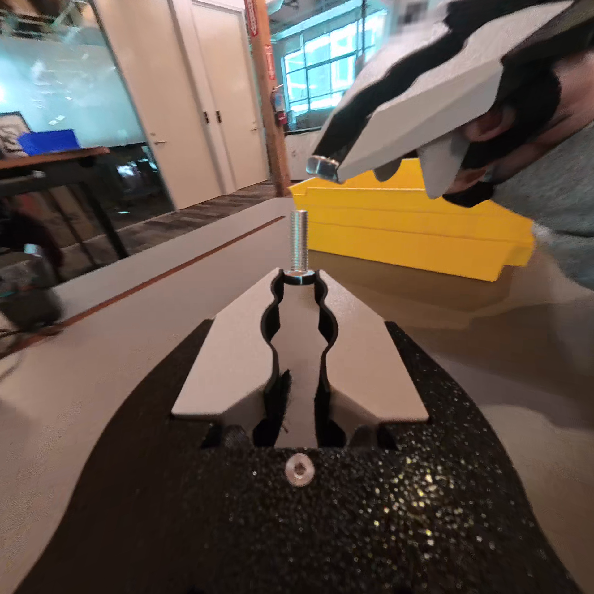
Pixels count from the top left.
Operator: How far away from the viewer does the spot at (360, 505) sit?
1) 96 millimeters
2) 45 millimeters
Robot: 2)
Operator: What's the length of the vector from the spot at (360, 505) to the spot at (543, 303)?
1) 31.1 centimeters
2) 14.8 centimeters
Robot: 1)
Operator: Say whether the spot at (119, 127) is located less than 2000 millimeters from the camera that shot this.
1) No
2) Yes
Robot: 1)
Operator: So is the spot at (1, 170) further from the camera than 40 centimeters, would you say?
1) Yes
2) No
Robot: 1)
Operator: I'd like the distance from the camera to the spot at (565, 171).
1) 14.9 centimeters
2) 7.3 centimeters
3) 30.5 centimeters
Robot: 1)
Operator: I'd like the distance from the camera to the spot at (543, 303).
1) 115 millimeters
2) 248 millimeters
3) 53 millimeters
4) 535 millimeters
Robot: 2)
